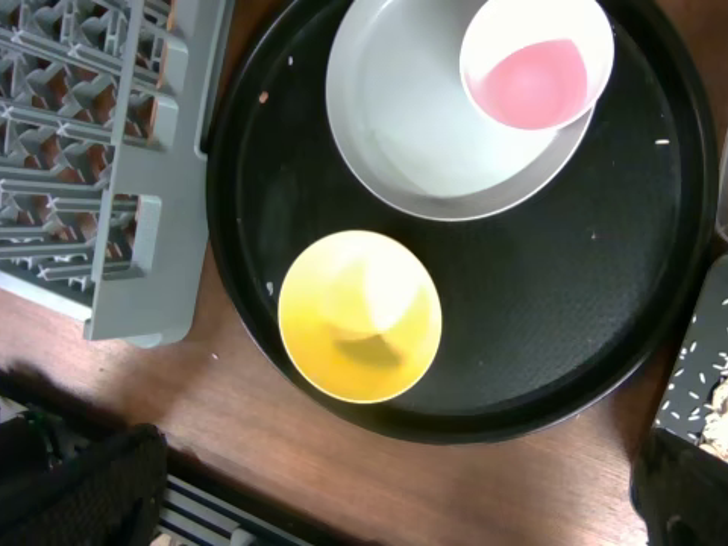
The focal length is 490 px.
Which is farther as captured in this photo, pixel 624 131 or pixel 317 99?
pixel 317 99

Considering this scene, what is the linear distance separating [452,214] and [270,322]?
177 millimetres

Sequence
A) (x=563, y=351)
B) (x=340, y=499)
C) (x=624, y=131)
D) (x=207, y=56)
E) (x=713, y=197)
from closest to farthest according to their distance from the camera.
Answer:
(x=713, y=197) → (x=624, y=131) → (x=563, y=351) → (x=207, y=56) → (x=340, y=499)

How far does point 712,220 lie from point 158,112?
0.37m

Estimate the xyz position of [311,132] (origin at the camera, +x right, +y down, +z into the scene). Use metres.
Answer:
(-0.041, -0.111, 0.394)

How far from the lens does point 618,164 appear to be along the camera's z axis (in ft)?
1.05

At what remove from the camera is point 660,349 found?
323 millimetres

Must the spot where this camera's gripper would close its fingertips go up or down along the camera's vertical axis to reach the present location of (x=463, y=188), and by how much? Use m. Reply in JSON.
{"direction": "up", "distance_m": 0.096}

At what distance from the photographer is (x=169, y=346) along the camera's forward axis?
466mm

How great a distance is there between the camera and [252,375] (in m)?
0.44

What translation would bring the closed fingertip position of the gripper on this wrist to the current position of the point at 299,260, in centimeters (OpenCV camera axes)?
(-5.1, -4.4, 25.6)

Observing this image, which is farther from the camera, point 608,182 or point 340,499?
point 340,499

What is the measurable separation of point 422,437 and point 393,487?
63 millimetres

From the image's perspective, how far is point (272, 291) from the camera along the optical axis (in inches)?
16.53

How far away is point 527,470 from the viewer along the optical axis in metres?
0.36

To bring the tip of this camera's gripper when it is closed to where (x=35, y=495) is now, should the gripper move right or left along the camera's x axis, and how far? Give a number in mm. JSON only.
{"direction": "left", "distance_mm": 50}

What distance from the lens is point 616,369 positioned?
1.052ft

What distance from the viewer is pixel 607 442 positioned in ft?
1.12

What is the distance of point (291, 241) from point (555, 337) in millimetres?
219

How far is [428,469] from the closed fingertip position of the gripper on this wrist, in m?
0.32

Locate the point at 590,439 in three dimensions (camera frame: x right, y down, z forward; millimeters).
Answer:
(164, 120, 344)

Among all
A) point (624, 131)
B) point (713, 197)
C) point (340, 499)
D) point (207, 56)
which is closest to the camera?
point (713, 197)

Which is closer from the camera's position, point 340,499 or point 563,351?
point 563,351

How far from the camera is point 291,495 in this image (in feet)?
1.43

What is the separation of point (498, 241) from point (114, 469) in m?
0.31

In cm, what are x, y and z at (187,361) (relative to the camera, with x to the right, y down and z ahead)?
(-16.0, 8.1, 46.0)

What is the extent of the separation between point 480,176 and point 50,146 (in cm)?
40.7
